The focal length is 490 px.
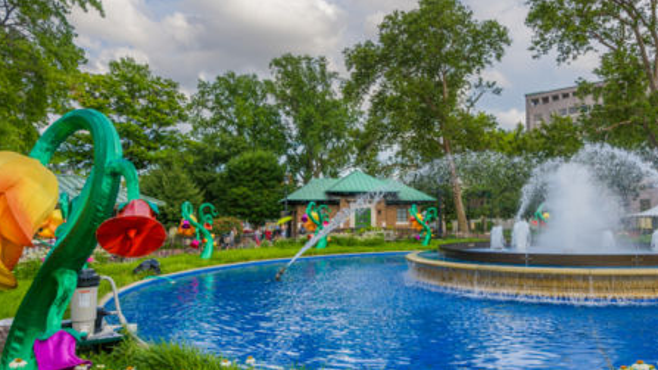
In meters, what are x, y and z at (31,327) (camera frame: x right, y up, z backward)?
(-1.92, -0.95, -3.61)

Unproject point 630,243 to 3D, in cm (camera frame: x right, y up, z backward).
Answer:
(1477, -288, -2190)

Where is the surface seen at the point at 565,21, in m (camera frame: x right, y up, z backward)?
(13.10, 9.04, -25.30)

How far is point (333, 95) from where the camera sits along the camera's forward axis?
5646 centimetres

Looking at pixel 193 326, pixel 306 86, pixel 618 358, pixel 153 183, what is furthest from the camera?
pixel 306 86

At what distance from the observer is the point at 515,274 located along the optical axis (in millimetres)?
11944

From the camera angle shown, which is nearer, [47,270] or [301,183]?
[47,270]

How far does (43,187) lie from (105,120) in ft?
3.05

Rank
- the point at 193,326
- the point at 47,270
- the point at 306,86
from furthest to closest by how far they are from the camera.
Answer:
1. the point at 306,86
2. the point at 193,326
3. the point at 47,270

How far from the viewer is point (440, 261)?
1442 cm

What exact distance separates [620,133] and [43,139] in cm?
2910

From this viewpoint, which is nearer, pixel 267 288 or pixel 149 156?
pixel 267 288

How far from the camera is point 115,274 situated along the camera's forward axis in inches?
672

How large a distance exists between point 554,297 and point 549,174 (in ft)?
89.9

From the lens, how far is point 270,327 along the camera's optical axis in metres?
10.0

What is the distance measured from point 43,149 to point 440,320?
8.15 metres

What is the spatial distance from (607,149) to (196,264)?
24.3 m

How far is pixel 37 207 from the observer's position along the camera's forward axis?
98.5 inches

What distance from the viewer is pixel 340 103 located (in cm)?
5534

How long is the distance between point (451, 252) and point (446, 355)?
8.99 m

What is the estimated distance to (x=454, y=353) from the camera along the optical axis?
24.9 ft

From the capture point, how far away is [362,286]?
1505 cm

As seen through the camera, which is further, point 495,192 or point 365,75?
point 495,192
